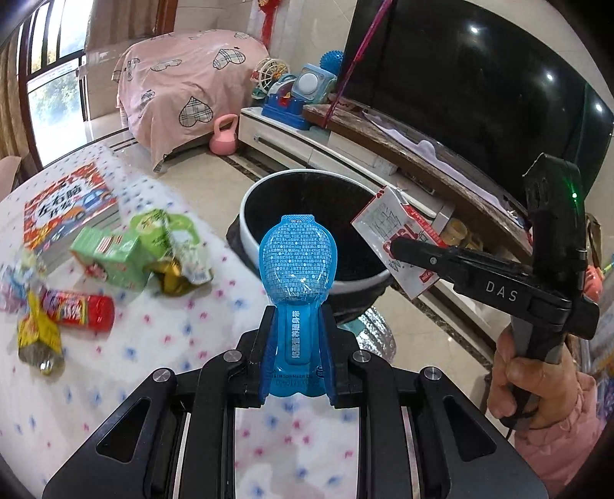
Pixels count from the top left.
**Question:** Does the gap between the lens and the dotted tablecloth seen at (134, 346) exceed 3.2 inches? Answer in JSON.
**Answer:** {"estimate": true}

**Question:** Compute the depth of the black trash bin seen at (269, 192) in camera coordinates. [inches] Answer in JSON.
**Answer:** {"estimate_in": 12.5}

**Question:** What is the depth value of the green wrapper seen at (173, 245), in inches? Answer in JSON.
**Answer:** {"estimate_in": 7.7}

